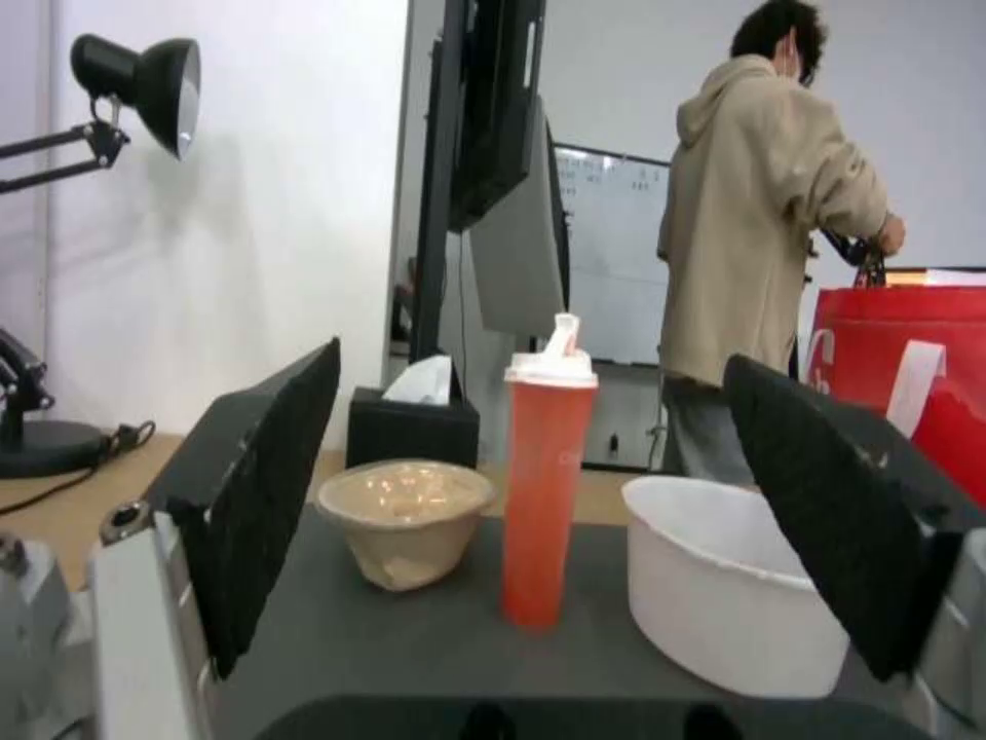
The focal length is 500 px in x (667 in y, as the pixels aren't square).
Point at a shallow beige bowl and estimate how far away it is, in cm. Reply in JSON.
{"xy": [422, 496], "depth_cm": 57.8}
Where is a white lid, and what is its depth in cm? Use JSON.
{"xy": [563, 366], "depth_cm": 43.6}
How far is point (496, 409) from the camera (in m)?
3.253
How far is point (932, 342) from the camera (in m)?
0.437
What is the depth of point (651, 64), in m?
2.933
